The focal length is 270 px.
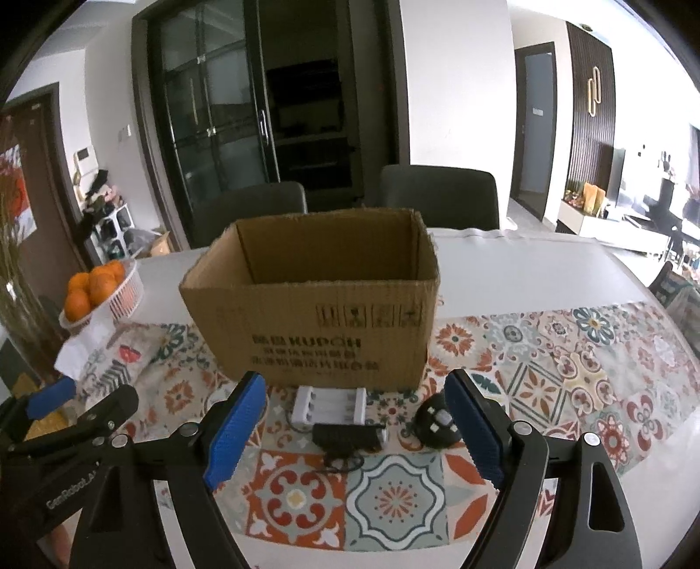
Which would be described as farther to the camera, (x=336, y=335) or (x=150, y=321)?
(x=150, y=321)

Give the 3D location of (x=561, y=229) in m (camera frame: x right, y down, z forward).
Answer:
(2.069, -0.717, 2.029)

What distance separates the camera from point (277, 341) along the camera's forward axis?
24.0cm

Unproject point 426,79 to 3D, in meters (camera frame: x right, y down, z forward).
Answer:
(0.346, -1.060, 0.933)

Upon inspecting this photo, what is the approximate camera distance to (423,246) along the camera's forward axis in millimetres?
254

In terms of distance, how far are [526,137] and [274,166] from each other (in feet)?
10.924

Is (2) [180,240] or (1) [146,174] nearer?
(1) [146,174]

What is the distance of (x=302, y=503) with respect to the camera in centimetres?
19.5

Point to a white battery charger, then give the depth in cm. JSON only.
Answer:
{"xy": [329, 405], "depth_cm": 27.3}

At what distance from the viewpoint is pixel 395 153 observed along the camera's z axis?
1.275 m

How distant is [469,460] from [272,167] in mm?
1554

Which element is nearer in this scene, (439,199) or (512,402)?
(512,402)

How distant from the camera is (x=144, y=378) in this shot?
31.1 centimetres

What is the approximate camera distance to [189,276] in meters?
0.228

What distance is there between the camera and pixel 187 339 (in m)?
0.375

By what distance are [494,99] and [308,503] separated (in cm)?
162.6

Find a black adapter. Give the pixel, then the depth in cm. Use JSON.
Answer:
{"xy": [346, 436], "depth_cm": 22.4}

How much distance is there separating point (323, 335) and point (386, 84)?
1491 mm

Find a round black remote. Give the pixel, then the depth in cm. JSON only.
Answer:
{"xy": [438, 423], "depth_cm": 22.7}

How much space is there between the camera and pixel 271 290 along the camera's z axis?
0.201 m
